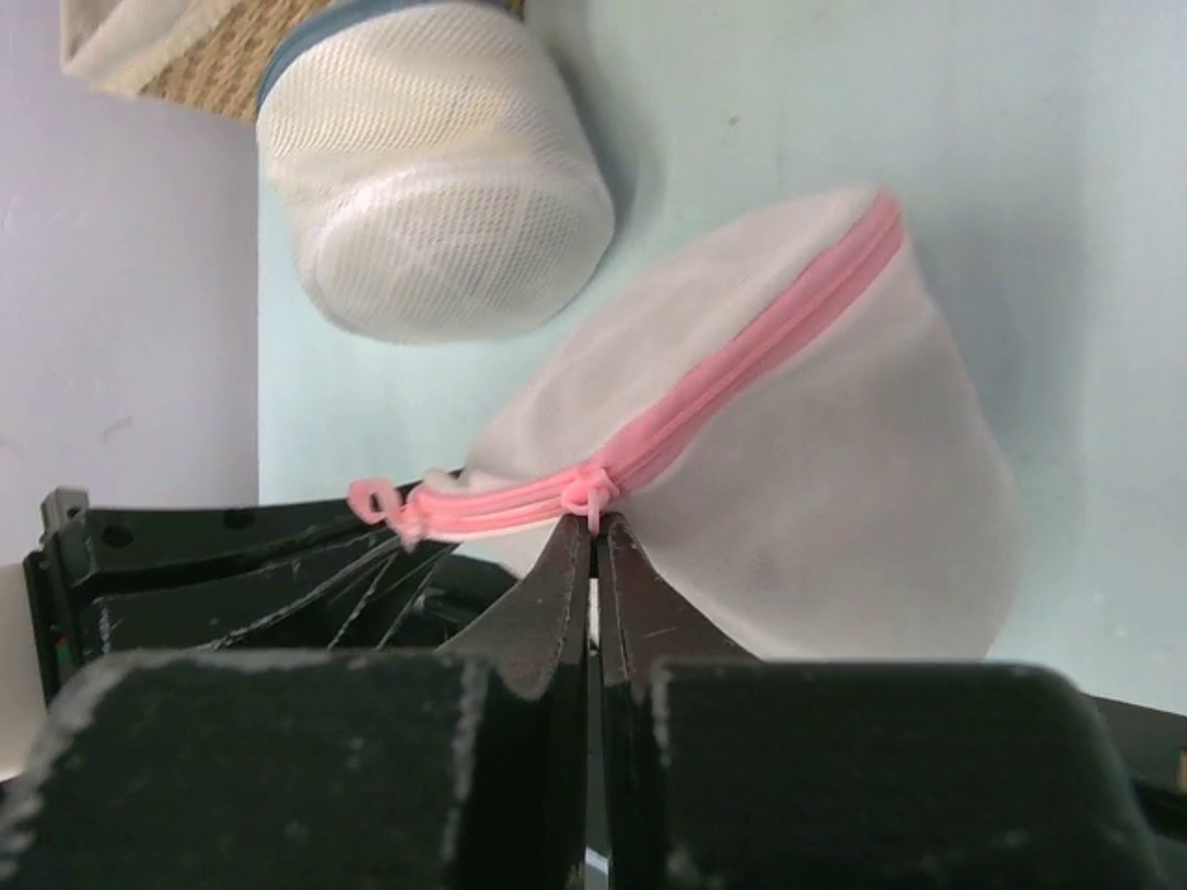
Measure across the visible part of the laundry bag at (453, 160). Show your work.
Physical size ≈ 15.3 cm
Edge pixels: (287, 217), (577, 119)
Size in pixels = √((577 - 287)² + (217 - 119)²) = 306 px
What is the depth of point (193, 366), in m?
0.748
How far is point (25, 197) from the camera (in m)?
0.638
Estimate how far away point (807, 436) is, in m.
0.185
